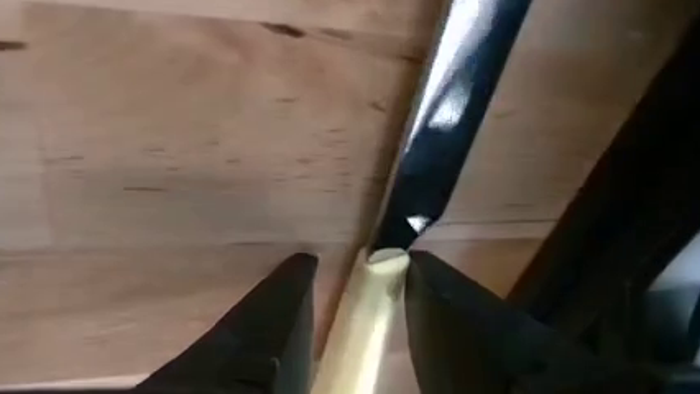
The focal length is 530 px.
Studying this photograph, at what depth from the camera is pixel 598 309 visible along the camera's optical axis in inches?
5.01

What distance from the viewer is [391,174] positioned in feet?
0.323

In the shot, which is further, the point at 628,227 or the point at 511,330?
the point at 628,227

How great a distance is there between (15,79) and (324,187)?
53 millimetres

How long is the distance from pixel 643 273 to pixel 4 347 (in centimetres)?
13.1

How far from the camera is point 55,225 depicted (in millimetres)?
82

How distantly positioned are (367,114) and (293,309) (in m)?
0.034

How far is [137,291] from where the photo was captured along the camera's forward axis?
0.327 ft

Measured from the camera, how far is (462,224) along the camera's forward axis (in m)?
0.116

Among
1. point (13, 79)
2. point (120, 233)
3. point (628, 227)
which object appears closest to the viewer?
point (13, 79)

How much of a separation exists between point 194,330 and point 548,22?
9.2 centimetres

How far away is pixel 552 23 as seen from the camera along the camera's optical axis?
0.087 m

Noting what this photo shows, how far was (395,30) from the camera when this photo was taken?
80 millimetres

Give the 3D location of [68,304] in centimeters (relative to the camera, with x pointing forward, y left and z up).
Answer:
(9.5, 5.3, -2.0)

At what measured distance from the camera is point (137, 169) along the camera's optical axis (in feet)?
0.263

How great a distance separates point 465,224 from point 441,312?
39 mm

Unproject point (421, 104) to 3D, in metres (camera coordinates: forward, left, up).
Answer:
(0.087, -0.011, 0.015)

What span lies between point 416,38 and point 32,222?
67 mm

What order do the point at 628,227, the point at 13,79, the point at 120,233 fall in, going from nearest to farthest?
the point at 13,79 → the point at 120,233 → the point at 628,227

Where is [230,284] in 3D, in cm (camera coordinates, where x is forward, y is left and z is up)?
(10.8, 2.5, -1.8)

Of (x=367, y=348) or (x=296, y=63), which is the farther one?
(x=367, y=348)

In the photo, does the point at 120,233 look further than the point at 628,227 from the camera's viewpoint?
No

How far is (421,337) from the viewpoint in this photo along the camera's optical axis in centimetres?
9.2
